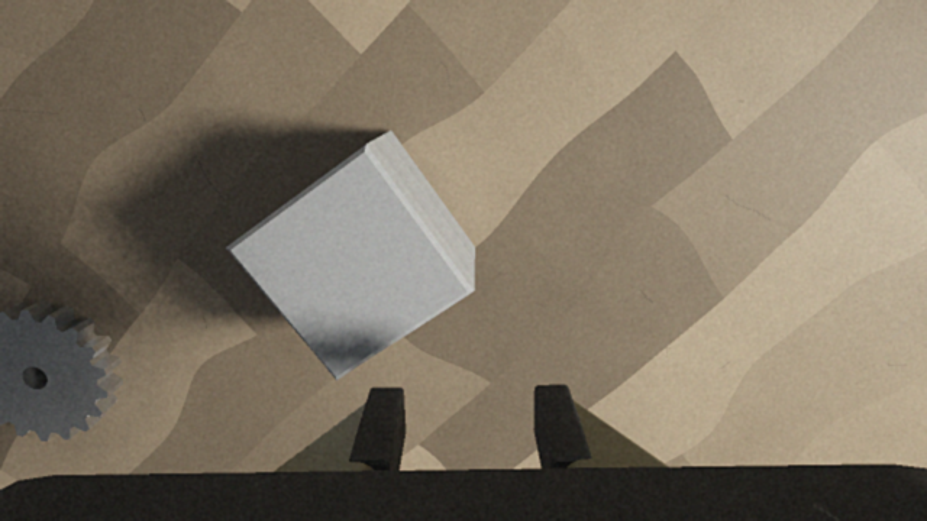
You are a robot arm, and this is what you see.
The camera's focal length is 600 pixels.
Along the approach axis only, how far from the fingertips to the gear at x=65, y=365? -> 0.069 m
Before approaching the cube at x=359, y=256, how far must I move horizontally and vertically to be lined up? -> left by 0.027 m / up by 0.025 m
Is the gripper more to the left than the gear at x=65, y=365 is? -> no
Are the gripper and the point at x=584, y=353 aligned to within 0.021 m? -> no
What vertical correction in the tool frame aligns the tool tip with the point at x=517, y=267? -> up by 0.008 m
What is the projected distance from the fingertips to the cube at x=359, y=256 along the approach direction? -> 0.031 m
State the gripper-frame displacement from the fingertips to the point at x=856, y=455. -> right by 0.139 m / down by 0.061 m / forward by 0.072 m
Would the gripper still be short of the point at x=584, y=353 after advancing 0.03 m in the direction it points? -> yes
